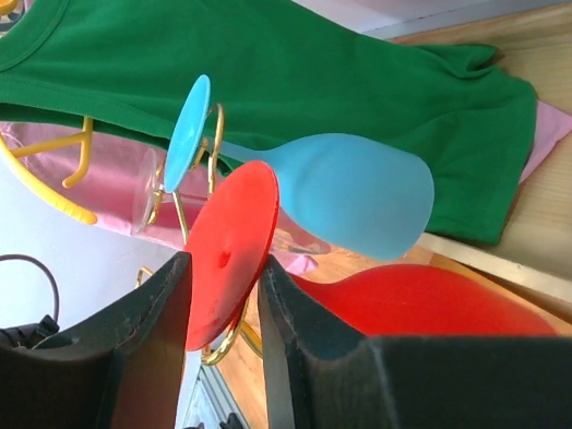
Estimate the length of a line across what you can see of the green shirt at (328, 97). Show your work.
Real size ≈ 45.6 cm
Edges: (23, 18), (529, 149)
Apparent size = √((529 - 23)² + (149 - 18)²) = 523 px
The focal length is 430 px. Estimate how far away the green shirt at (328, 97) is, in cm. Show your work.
Distance from the camera = focal length × real size / apparent size = 430 × 45.6 / 523 = 37.5 cm
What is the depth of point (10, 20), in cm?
34.5
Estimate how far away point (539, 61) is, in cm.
40.7
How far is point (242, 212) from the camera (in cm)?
16.2
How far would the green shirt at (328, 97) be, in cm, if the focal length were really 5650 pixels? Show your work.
Distance from the camera = focal length × real size / apparent size = 5650 × 45.6 / 523 = 492.6 cm
